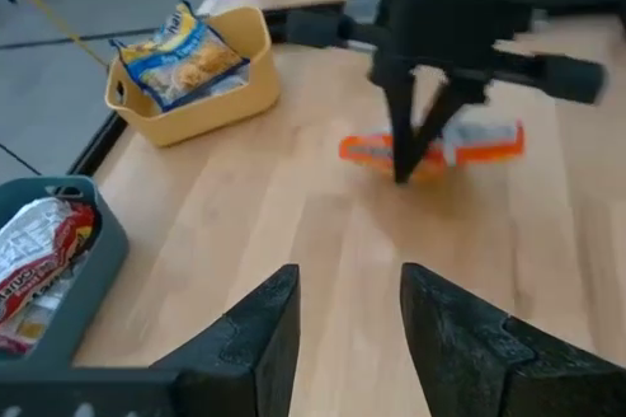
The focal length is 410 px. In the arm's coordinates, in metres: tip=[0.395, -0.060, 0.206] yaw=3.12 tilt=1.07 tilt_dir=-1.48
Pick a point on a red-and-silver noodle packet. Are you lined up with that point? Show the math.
Red-and-silver noodle packet: at (24, 256)
Spot straight below the gripper: below the picture
Offset right in the picture ~ -0.283 m
Offset up in the picture ~ 0.139 m
Picture right, in the arm's axes = (cos(yaw), sin(yaw)) = (cos(3.12), sin(3.12)) = (-1.000, 0.022)
Picture up, in the arm's axes = (-sin(yaw), cos(yaw)) = (-0.022, -1.000)
Move = offset right * picture right + offset up * picture up = -0.283 * (-1.000, 0.022) + 0.139 * (-0.022, -1.000) = (0.280, -0.145) m
New position = tip + move = (0.395, -0.060) + (0.280, -0.145) = (0.675, -0.205) m
Distance to move = sqrt(0.280**2 + (-0.145)**2) = 0.315 m
Lined up (within 0.02 m)? 0.315 >= 0.02, so no
